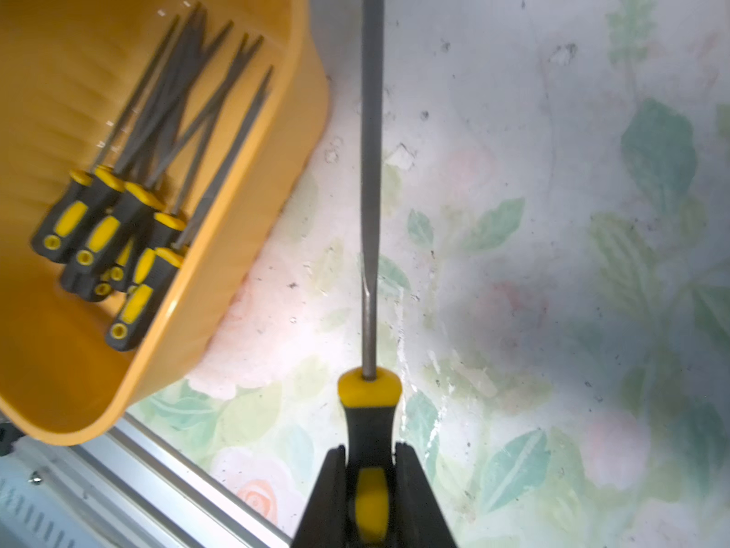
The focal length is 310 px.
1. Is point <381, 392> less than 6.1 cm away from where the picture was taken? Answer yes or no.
No
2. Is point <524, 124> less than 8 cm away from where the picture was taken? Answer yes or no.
No
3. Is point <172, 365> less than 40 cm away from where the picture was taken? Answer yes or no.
Yes
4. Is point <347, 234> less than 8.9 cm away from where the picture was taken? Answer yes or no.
No
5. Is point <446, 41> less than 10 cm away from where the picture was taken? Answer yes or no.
No
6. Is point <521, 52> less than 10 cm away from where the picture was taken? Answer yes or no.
No
